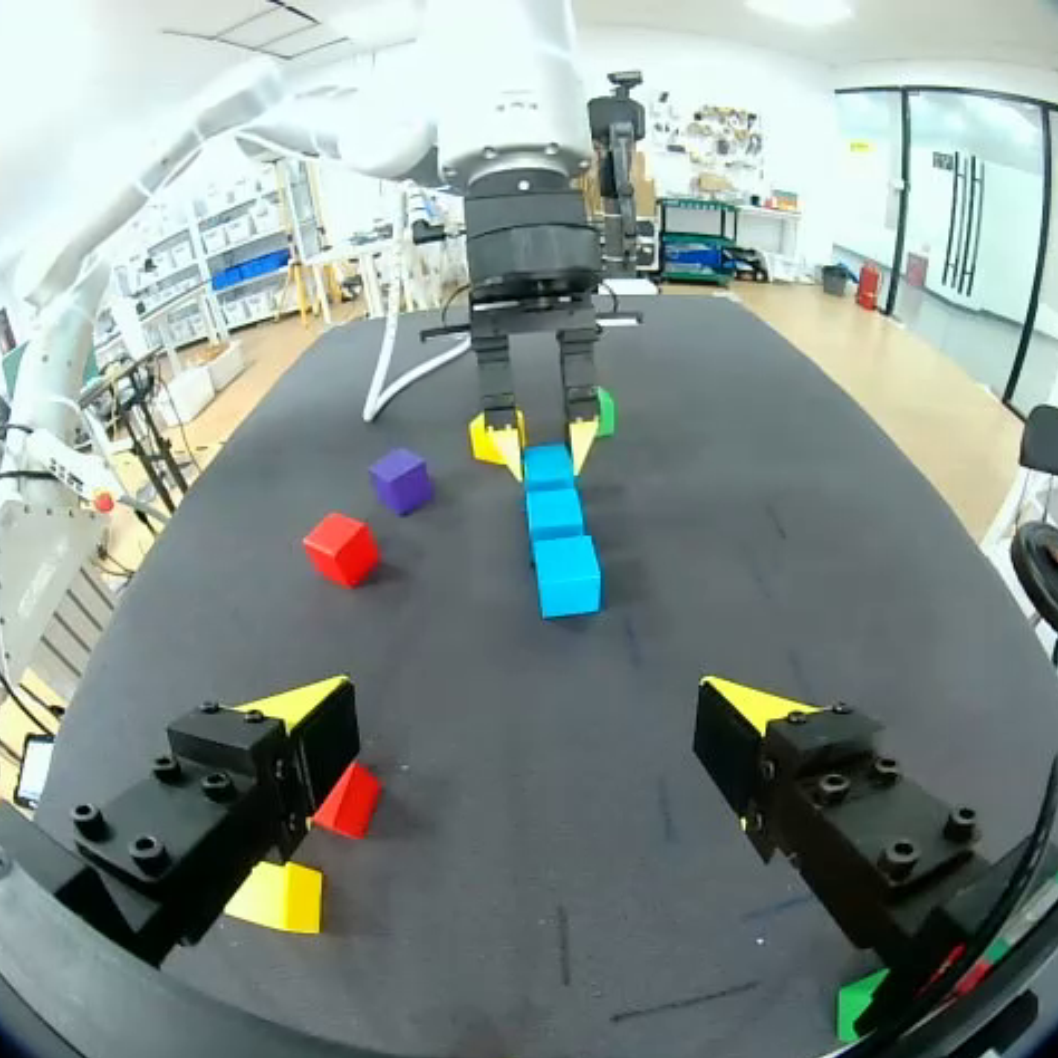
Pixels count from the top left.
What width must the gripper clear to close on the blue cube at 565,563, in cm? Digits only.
2.9
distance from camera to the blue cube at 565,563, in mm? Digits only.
235
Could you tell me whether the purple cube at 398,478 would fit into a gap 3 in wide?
yes
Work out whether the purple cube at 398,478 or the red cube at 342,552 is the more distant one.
purple cube
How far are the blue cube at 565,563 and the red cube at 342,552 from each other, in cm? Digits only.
12.7
